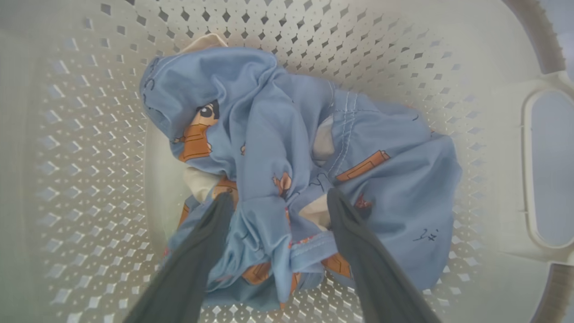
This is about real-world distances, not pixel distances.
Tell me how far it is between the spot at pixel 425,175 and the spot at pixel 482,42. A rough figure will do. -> 4 inches
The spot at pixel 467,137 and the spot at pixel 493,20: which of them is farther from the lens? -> the spot at pixel 467,137
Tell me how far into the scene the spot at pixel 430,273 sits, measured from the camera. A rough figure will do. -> 6 inches
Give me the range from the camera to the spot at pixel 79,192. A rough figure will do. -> 5 inches
